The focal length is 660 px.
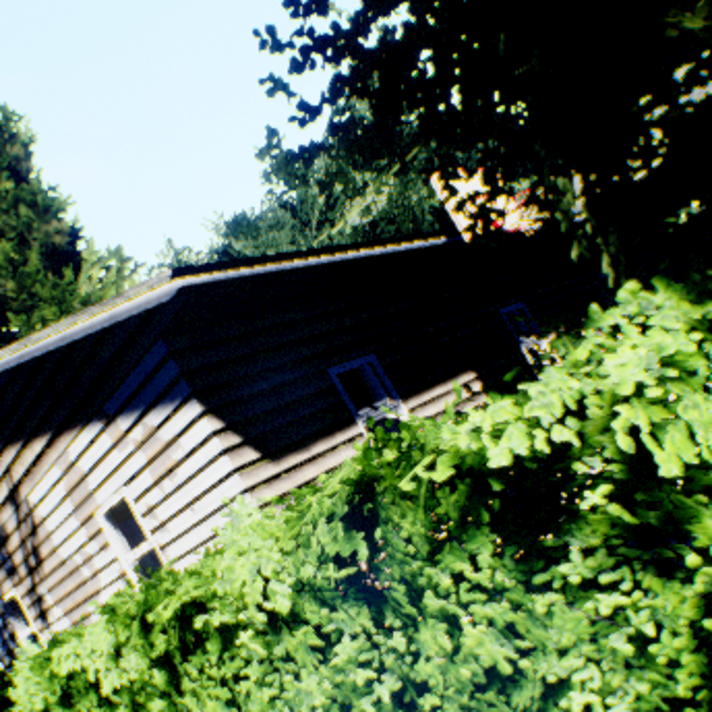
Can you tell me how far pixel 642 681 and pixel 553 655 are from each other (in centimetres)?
38

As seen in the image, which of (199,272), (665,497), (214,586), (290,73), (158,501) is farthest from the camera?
(158,501)

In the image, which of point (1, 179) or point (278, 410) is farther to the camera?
point (1, 179)

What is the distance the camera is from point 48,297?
63.7 ft

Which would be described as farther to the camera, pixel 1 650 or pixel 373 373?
pixel 1 650

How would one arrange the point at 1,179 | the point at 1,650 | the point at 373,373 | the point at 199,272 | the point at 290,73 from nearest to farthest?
the point at 290,73
the point at 199,272
the point at 373,373
the point at 1,650
the point at 1,179

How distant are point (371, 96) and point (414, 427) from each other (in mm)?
1518

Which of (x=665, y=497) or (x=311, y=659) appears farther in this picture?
(x=311, y=659)

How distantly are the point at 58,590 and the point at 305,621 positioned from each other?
735 centimetres

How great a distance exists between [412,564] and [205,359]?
15.1 feet

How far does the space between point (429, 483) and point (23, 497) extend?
8761 millimetres

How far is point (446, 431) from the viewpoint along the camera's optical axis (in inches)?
109

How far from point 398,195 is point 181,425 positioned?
38.7m

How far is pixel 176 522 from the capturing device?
754 centimetres

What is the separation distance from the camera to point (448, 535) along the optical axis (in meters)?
3.41

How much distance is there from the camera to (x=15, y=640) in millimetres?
11637

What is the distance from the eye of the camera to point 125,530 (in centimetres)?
1596

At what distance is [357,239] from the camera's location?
145 feet

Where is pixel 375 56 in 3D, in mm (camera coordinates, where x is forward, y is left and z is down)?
(3213, -70, -1286)

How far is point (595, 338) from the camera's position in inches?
106

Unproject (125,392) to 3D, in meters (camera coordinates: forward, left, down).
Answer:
(7.59, 2.70, 0.45)

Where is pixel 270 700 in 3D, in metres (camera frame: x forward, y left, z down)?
(4.54, 0.64, 2.56)

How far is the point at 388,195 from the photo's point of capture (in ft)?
131
